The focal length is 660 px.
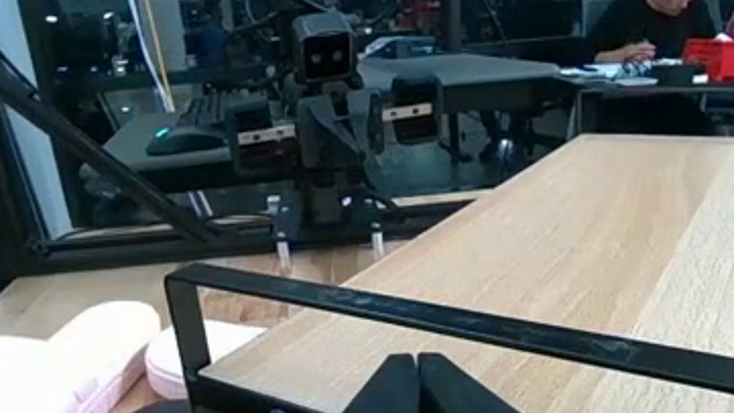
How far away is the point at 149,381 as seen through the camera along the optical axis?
18.89 inches

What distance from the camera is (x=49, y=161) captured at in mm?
804

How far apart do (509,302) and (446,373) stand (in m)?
0.154

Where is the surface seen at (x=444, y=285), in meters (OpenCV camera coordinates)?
(0.031, 0.032, 0.262)

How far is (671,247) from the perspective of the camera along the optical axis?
10.86 inches

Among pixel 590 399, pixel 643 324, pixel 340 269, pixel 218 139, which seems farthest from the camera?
pixel 218 139

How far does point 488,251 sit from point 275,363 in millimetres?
131

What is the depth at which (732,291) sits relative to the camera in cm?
22.9

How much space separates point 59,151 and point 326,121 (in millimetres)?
413

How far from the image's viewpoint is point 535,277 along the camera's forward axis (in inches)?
10.31

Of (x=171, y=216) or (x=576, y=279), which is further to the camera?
(x=171, y=216)

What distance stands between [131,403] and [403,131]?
0.325 meters

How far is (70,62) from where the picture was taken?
389.9cm

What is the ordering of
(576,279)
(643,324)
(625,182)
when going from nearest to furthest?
(643,324) → (576,279) → (625,182)

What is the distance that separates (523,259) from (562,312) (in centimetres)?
5.2

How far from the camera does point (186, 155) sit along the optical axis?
1046 mm

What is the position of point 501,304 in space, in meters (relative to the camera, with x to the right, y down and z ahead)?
(0.049, 0.036, 0.241)

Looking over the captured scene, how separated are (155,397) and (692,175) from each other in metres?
0.376

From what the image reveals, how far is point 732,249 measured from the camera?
268 mm

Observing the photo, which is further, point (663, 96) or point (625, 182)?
point (663, 96)

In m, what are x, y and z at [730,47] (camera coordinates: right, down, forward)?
(1.279, -0.553, 2.380)

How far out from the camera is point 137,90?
3.943m

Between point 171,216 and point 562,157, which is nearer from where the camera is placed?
point 562,157
